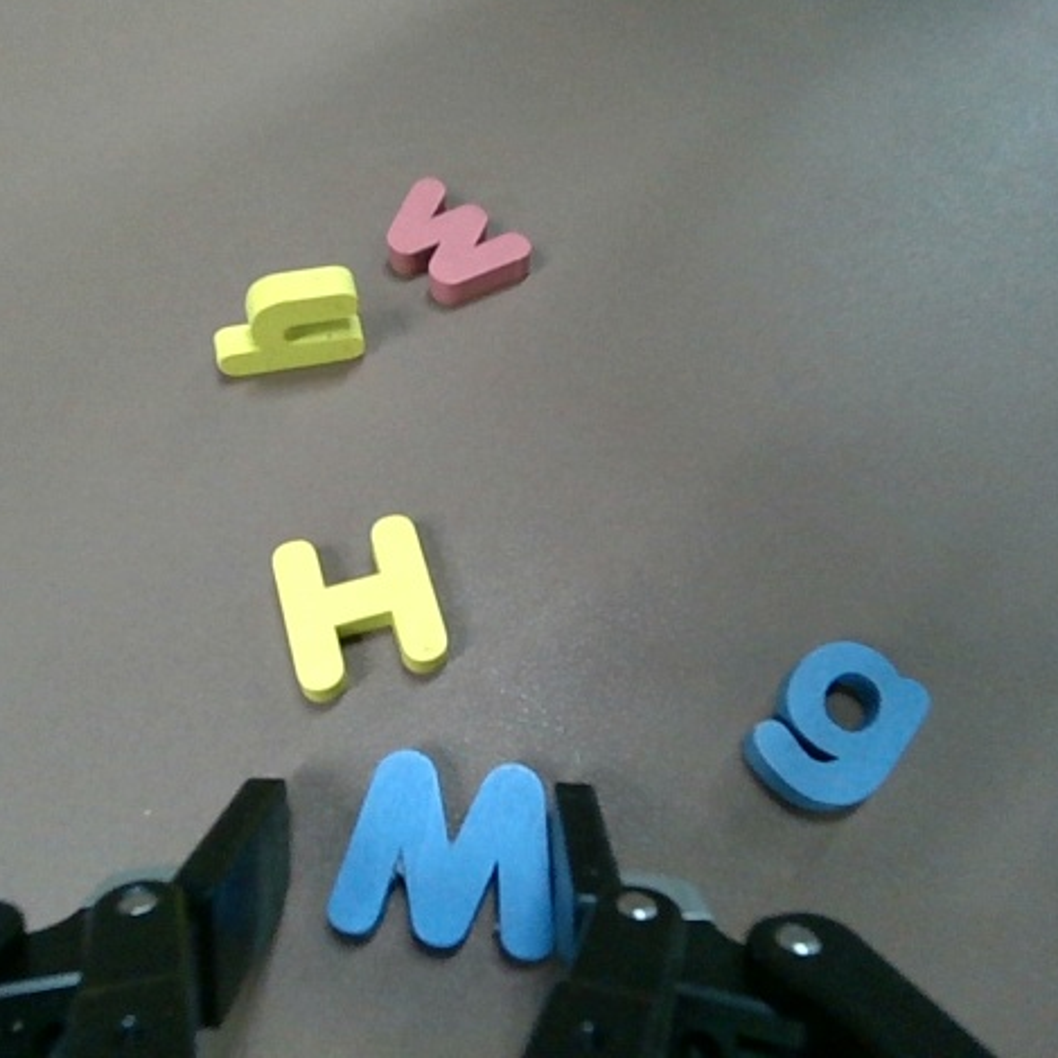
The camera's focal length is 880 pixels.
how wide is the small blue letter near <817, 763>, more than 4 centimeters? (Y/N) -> N.
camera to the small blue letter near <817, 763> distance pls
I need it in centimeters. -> 15.9 centimeters.
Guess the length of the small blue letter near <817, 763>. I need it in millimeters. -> 33 millimeters.
